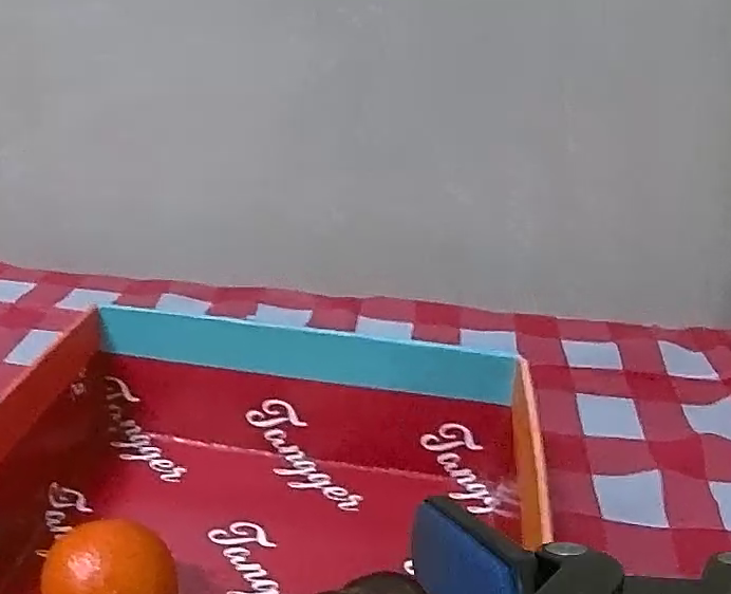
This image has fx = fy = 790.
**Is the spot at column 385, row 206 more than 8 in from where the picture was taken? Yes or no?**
yes

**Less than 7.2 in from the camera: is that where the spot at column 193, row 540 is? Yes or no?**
no

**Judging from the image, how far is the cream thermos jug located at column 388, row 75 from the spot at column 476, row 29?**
no cream thermos jug in this image

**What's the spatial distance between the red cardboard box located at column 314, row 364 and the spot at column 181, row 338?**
2.1 in

